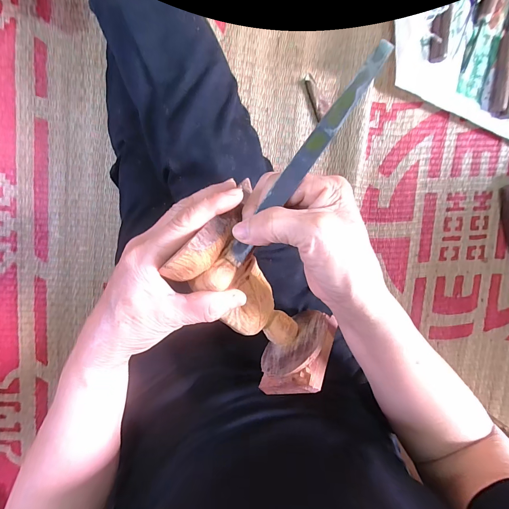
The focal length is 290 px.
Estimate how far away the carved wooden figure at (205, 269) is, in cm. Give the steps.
Opposite edges: (191, 236), (322, 385)
Actual size ≈ 17.1 cm
Size in the image = √((322 − 191)² + (385 − 236)²) = 198 px
Distance from the camera = focal length × actual size ÷ size in the image = 290 × 17.1 ÷ 198 = 25.0 cm
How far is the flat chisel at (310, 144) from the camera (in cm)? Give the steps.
Opposite edges: (389, 41), (231, 262)
Actual size ≈ 17.9 cm
Size in the image = √((389 − 231)² + (262 − 41)²) = 272 px
Distance from the camera = focal length × actual size ÷ size in the image = 290 × 17.9 ÷ 272 = 19.1 cm
